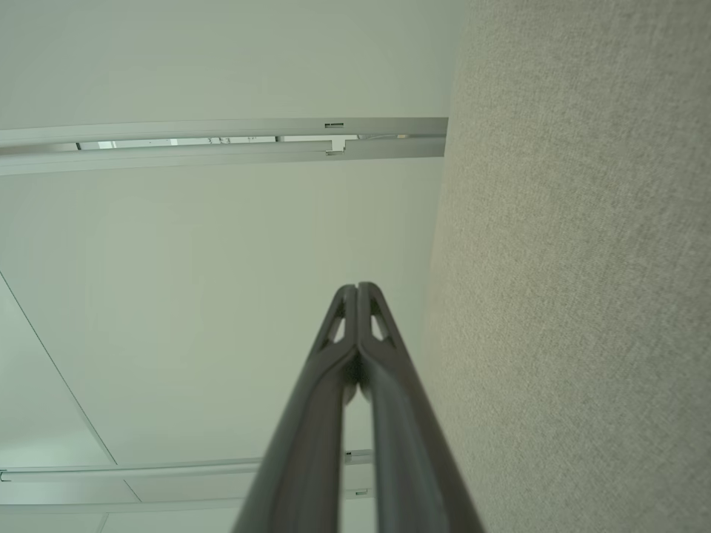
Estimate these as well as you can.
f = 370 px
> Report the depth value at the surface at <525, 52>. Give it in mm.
242 millimeters
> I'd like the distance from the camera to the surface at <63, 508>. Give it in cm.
103.1 centimeters
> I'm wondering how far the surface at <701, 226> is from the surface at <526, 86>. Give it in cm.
15.2 centimeters
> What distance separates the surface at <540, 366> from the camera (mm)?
238 millimeters
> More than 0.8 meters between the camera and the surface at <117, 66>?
no
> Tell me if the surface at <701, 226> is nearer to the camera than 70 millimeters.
no
